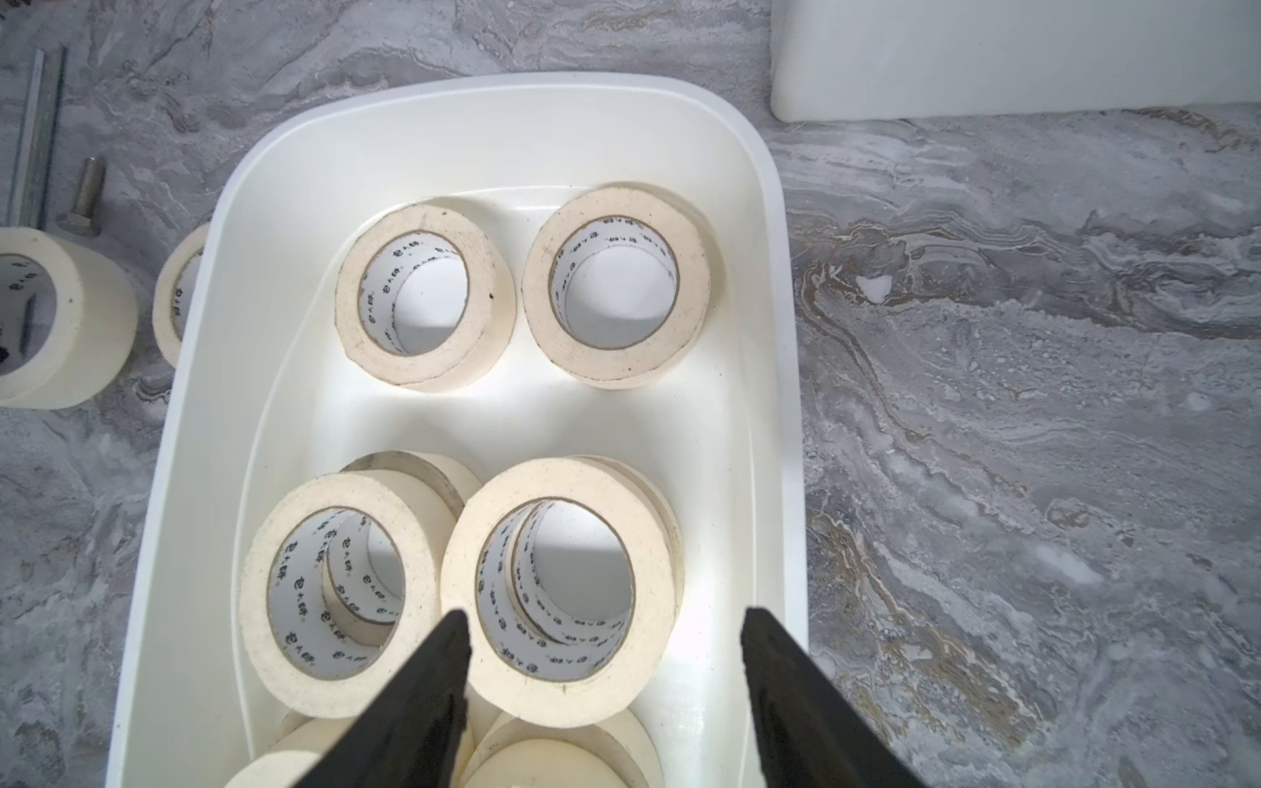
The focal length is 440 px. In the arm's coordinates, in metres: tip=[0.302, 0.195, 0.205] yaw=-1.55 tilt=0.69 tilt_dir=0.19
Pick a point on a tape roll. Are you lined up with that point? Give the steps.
Tape roll: at (427, 359)
Going straight down, the gripper lands at: (646, 555)
Error right in the picture ≈ -0.144 m
Error up in the picture ≈ 0.104 m
Picture right, in the arm's axes = (cos(yaw), sin(yaw)) = (cos(-1.55), sin(-1.55)) = (0.021, -1.000)
Picture up, in the arm's axes = (-sin(yaw), cos(yaw)) = (1.000, 0.021)
Move = error right · picture right + error up · picture up = -0.144 · (0.021, -1.000) + 0.104 · (1.000, 0.021) = (0.101, 0.146) m
Target = tip + move = (0.302, 0.195) + (0.101, 0.146) = (0.403, 0.341) m
Distance to move = √(0.101² + 0.146²) = 0.178 m
Lined up (within 0.02 m)? 0.178 ≥ 0.02, so no
